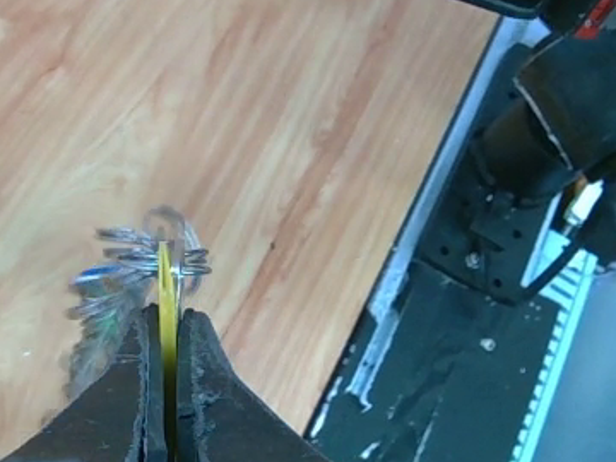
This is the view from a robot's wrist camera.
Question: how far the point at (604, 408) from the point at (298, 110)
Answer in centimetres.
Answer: 27.6cm

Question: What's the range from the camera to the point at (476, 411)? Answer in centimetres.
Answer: 47.6cm

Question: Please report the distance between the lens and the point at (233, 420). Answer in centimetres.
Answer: 9.4cm

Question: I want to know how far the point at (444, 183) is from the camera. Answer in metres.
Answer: 0.529m

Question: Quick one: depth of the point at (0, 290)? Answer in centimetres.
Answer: 40.3cm

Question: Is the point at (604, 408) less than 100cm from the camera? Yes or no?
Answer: yes

